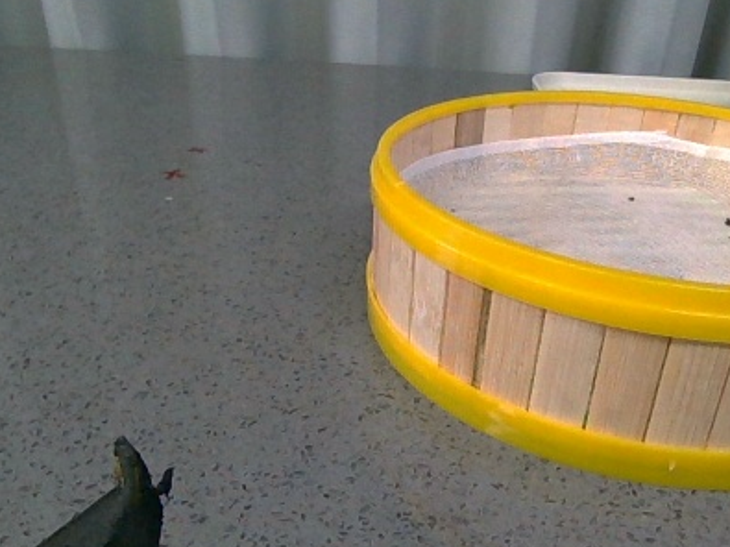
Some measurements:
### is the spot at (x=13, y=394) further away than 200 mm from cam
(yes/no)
yes

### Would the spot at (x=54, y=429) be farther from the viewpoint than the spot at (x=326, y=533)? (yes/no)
yes

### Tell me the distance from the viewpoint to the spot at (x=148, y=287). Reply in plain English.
Measured from the camera, the spot at (x=148, y=287) is 325 mm away.

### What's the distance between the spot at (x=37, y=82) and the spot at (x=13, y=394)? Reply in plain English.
The direct distance between the spot at (x=37, y=82) and the spot at (x=13, y=394) works out to 482 mm.

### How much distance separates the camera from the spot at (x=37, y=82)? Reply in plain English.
Seen from the camera, the spot at (x=37, y=82) lies at a depth of 659 mm.

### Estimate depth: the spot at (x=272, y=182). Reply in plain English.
The image puts the spot at (x=272, y=182) at a depth of 446 mm.

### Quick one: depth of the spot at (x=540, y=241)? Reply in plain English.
From where the picture was taken, the spot at (x=540, y=241) is about 308 mm away.

